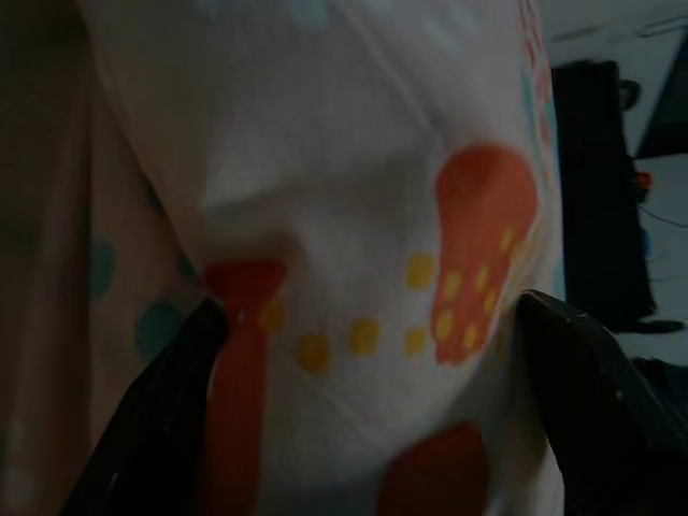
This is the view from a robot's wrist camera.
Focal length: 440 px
> Work out how far the surface at (517,238) is from the camera's viewpoint.
9.6cm
> Can you estimate how far the surface at (324,461) is from the surface at (225,133)?
5.6cm
> Determine whether the surface at (385,389) is positioned farther from the camera than the surface at (533,180). (yes/no)
no
> Is the surface at (324,461) more than 11cm from where the picture was taken? (yes/no)
no
> More than 10cm between the camera and the surface at (262,128)? (yes/no)
no
> distance from the surface at (262,128) to the surface at (477,391)?
6.5cm
